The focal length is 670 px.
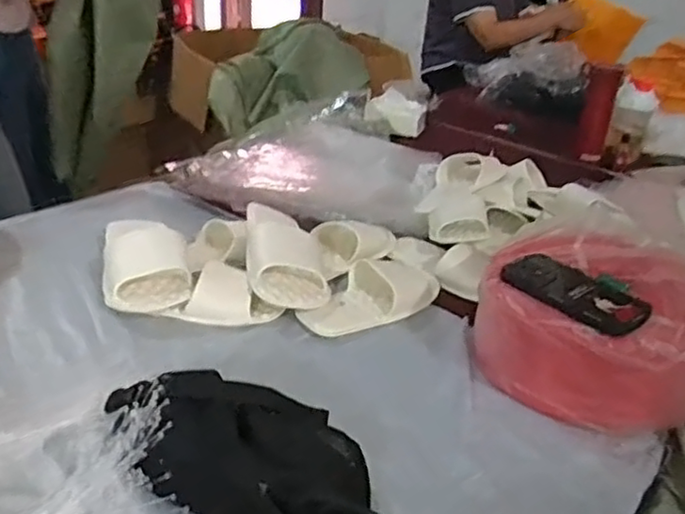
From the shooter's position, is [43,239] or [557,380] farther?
[43,239]

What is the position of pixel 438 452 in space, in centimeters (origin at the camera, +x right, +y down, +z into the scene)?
(9.5, 19.5, 65.8)

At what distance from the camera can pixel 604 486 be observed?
65.7cm

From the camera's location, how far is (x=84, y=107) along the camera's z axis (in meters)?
1.515

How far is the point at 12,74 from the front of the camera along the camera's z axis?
4.891 feet

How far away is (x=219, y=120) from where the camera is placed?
2128 millimetres

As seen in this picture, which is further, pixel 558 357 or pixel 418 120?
pixel 418 120

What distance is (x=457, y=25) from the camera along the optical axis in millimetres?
2501

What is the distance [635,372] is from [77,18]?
127.9 centimetres

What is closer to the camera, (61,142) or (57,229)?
(57,229)

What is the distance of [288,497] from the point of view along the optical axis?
552 mm

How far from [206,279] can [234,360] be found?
133 millimetres

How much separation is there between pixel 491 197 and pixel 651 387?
1.867 ft

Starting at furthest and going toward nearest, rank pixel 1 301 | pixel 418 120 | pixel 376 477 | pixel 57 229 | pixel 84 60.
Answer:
pixel 418 120
pixel 84 60
pixel 57 229
pixel 1 301
pixel 376 477

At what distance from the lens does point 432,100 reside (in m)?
1.720

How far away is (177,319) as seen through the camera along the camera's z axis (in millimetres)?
855

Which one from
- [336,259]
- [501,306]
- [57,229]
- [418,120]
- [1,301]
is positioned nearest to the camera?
[501,306]

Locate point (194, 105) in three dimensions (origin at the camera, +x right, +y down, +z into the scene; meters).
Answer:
(-0.471, -0.481, 2.227)

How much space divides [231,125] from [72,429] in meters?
1.560

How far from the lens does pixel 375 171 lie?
143.4 cm

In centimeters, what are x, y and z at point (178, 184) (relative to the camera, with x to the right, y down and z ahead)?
(-29.6, -12.9, 125.6)

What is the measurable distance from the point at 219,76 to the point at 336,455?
5.493 ft

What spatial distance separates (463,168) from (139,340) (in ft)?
2.189
